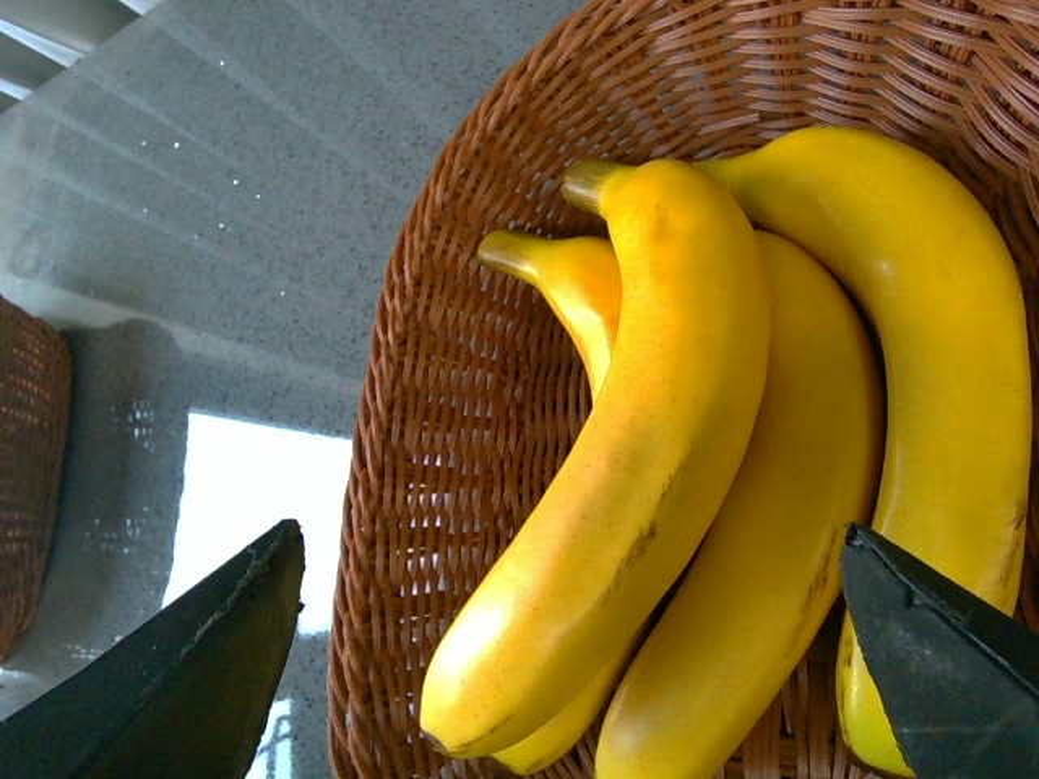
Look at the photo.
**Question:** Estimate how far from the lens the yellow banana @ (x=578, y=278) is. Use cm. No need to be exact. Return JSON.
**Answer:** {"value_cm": 22}

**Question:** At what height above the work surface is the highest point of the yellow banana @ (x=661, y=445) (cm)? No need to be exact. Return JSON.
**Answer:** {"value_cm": 10}

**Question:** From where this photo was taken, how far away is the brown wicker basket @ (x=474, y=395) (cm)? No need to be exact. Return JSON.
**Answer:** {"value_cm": 26}

